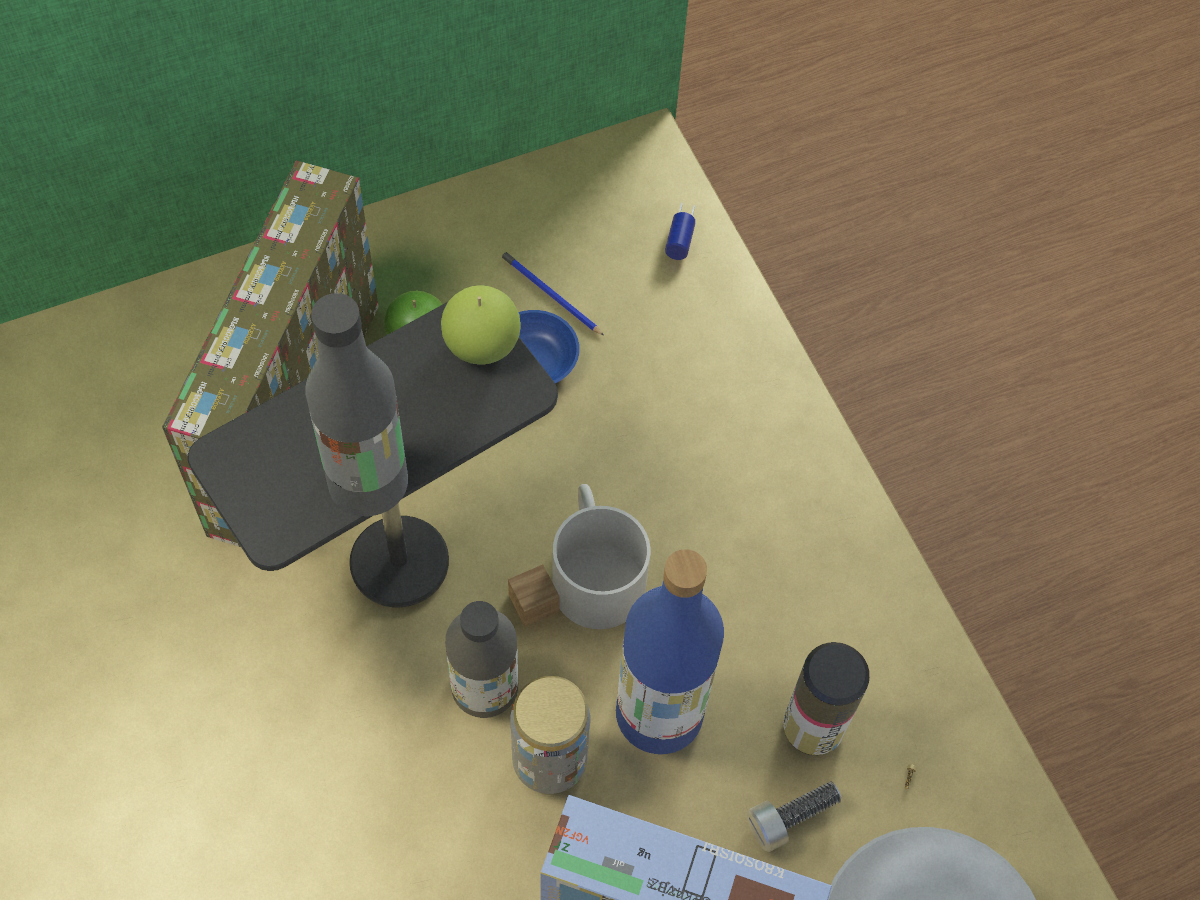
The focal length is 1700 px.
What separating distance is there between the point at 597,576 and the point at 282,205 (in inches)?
16.73

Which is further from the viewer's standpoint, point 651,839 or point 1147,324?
point 1147,324

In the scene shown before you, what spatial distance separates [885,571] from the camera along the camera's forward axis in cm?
153.6

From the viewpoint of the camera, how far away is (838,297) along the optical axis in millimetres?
2796

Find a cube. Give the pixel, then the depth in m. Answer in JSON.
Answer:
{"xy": [533, 595], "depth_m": 1.477}

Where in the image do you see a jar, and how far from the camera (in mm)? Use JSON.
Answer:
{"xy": [550, 734], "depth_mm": 1324}

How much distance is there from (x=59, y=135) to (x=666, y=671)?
0.693 metres

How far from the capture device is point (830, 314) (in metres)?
2.780

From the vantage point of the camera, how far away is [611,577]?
4.987 ft

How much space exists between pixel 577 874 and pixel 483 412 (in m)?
0.366

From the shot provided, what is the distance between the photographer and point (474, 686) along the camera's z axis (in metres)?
1.392

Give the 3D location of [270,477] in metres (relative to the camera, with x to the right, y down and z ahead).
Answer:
(-0.247, 0.021, 1.273)

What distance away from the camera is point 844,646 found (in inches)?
53.39

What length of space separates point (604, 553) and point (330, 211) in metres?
0.386

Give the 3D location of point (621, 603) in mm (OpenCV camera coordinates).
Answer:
(18, 132, 1460)

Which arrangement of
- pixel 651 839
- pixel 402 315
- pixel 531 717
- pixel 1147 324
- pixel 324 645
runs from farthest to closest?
pixel 1147 324
pixel 402 315
pixel 324 645
pixel 531 717
pixel 651 839

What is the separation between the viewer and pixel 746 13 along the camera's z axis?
3080 mm

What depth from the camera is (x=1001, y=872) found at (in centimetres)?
136.6

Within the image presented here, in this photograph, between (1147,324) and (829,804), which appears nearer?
(829,804)
